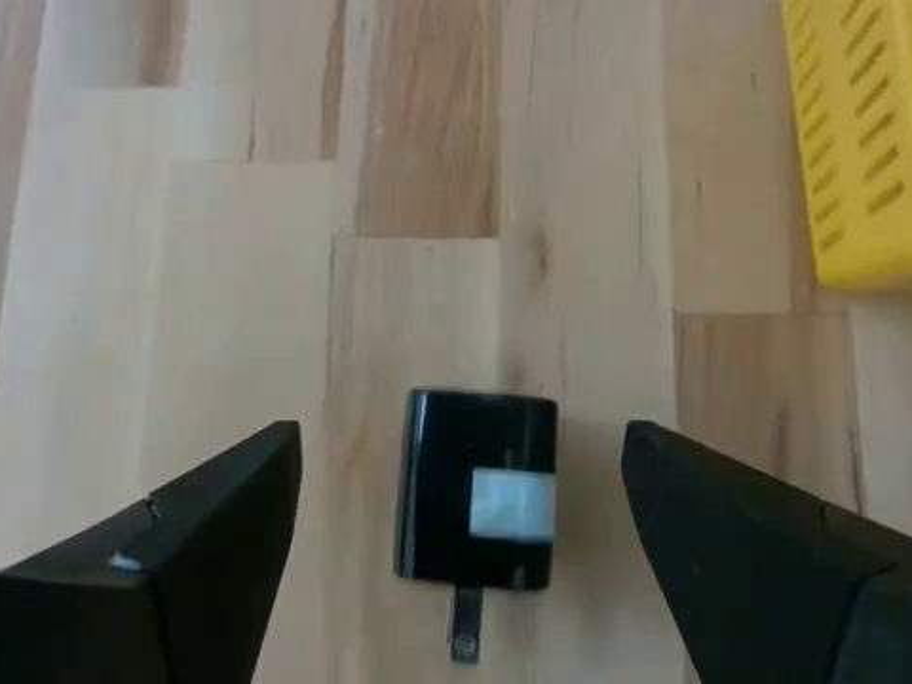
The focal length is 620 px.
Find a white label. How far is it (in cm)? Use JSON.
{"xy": [477, 489], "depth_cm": 13.0}
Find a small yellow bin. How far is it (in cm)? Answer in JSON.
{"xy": [892, 154], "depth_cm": 11.3}
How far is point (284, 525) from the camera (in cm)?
9.5
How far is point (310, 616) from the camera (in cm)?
15.1
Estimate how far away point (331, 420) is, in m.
0.159
